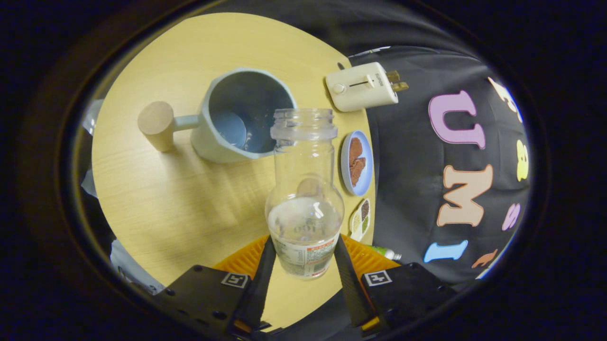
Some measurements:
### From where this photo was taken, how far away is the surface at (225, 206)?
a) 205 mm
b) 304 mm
a

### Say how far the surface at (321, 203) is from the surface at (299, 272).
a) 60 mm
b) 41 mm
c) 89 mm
c

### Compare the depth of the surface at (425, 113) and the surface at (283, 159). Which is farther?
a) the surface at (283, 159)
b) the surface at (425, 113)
b

